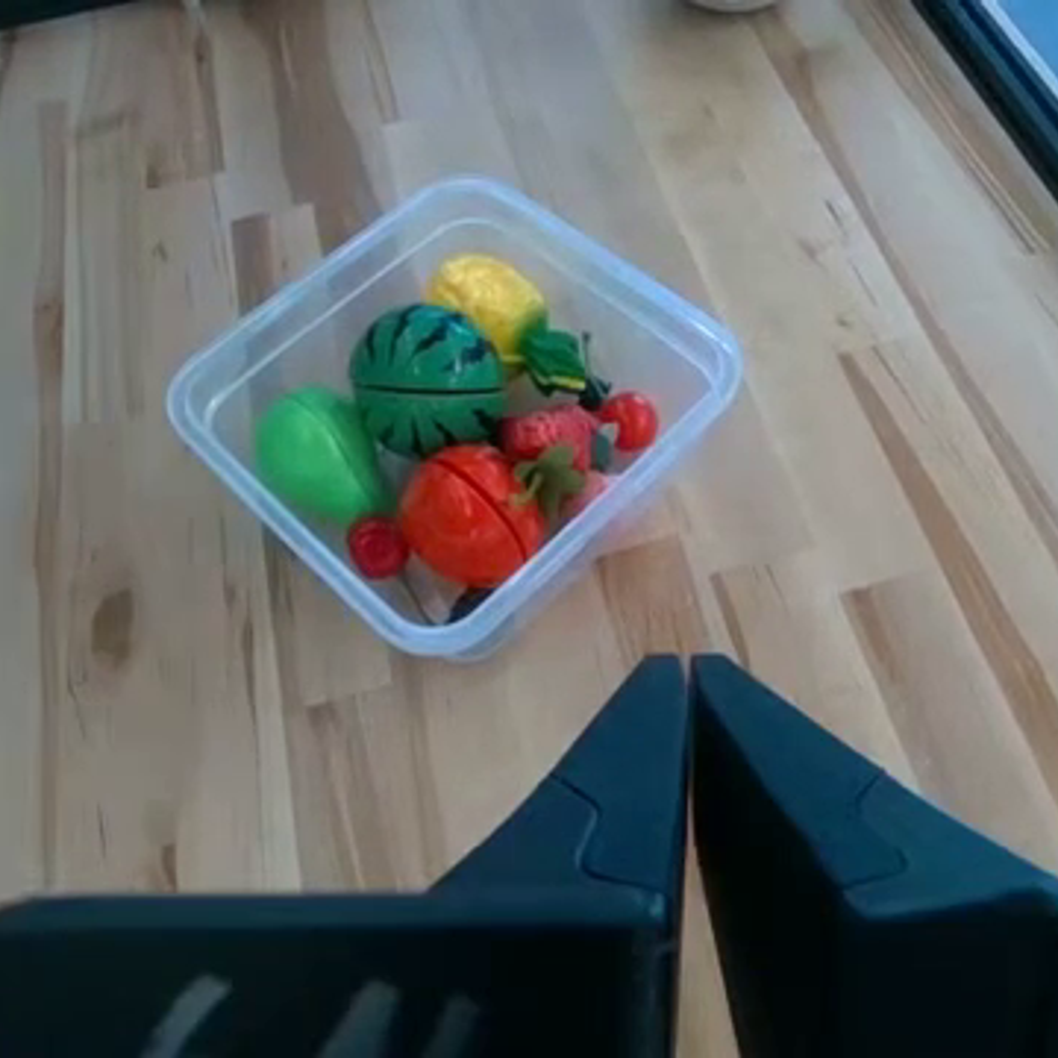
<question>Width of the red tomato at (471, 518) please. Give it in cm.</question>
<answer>Close to 5 centimetres.</answer>
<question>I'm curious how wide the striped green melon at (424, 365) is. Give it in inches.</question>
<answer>That'd be about 2 inches.</answer>
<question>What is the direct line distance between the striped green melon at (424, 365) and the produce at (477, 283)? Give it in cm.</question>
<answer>I'd say 5 centimetres.</answer>
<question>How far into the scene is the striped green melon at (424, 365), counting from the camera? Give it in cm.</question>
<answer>Its depth is about 37 centimetres.</answer>
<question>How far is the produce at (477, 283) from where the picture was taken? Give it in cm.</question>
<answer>The depth is 39 centimetres.</answer>
